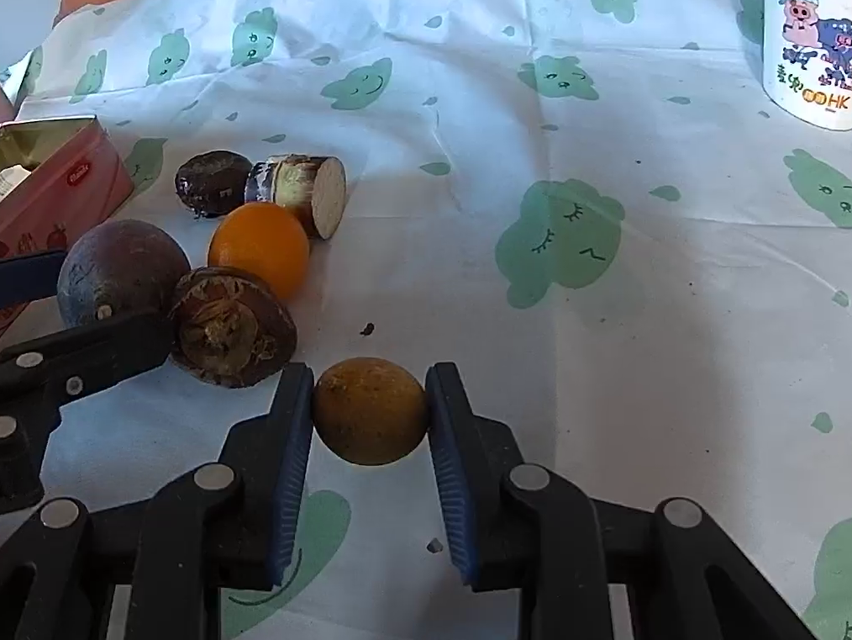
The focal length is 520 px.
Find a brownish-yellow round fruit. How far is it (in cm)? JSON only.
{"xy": [370, 411], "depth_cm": 10.8}
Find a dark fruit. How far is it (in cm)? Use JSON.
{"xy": [123, 267], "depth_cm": 14.9}
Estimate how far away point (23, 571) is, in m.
0.050
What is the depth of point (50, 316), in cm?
20.6
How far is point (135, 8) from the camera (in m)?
0.450
